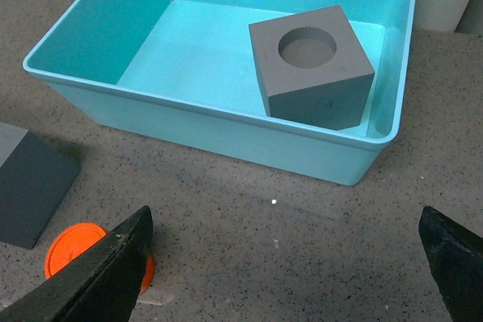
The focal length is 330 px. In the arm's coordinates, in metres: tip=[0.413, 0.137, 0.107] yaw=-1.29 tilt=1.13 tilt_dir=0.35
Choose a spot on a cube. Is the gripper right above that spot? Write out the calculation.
Cube: pixel (315, 72)
Where the gripper would land: (296, 306)
Error right in the picture ≈ 0.029 m
Error up in the picture ≈ 0.161 m
Picture right, in the arm's axes = (cos(yaw), sin(yaw)) = (cos(-1.29), sin(-1.29)) = (0.277, -0.961)
Picture up, in the arm's axes = (-sin(yaw), cos(yaw)) = (0.961, 0.277)
Move = error right × picture right + error up × picture up = 0.029 × (0.277, -0.961) + 0.161 × (0.961, 0.277) = (0.163, 0.017) m
Goal = tip + move = (0.413, 0.137) + (0.163, 0.017) = (0.576, 0.154) m
Distance to move = √(0.163² + 0.017²) = 0.164 m
Lined up (within 0.02 m)? 0.164 ≥ 0.02, so no
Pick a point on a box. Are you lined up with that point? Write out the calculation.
Box: pixel (149, 52)
Where the gripper would land: (296, 306)
Error right in the picture ≈ -0.167 m
Error up in the picture ≈ 0.293 m
Picture right, in the arm's axes = (cos(yaw), sin(yaw)) = (cos(-1.29), sin(-1.29)) = (0.277, -0.961)
Picture up, in the arm's axes = (-sin(yaw), cos(yaw)) = (0.961, 0.277)
Move = error right × picture right + error up × picture up = -0.167 × (0.277, -0.961) + 0.293 × (0.961, 0.277) = (0.235, 0.242) m
Goal = tip + move = (0.413, 0.137) + (0.235, 0.242) = (0.648, 0.379) m
Distance to move = √(0.235² + 0.242²) = 0.337 m
Lined up (within 0.02 m)? 0.337 ≥ 0.02, so no
